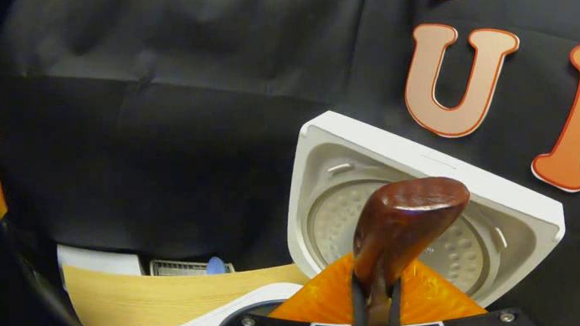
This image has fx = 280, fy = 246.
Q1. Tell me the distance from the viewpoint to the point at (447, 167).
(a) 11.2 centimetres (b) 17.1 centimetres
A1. b

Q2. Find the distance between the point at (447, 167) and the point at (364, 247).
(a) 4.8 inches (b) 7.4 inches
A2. a

